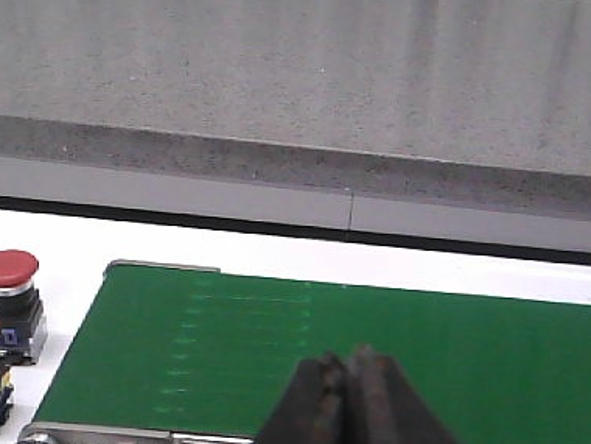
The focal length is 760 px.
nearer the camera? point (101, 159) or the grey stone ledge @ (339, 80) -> point (101, 159)
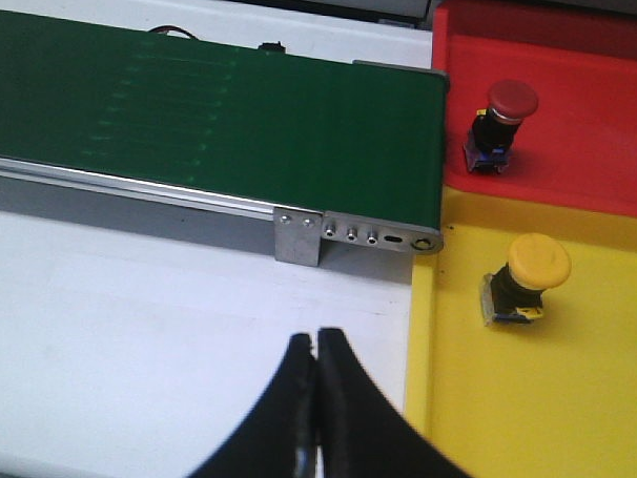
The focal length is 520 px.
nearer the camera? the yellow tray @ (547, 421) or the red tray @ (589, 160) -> yellow tray
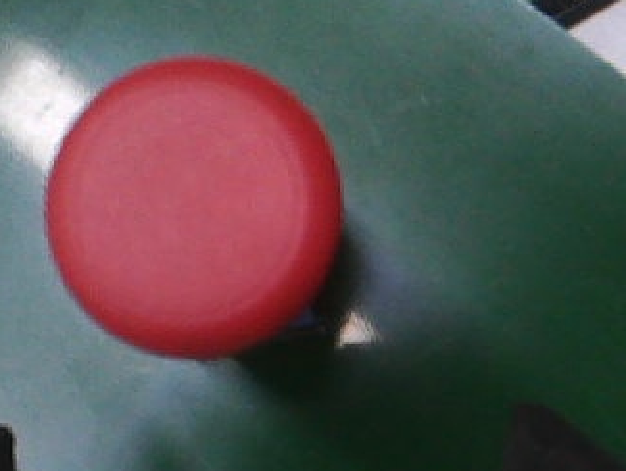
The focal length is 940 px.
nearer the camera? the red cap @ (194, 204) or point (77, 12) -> red cap @ (194, 204)
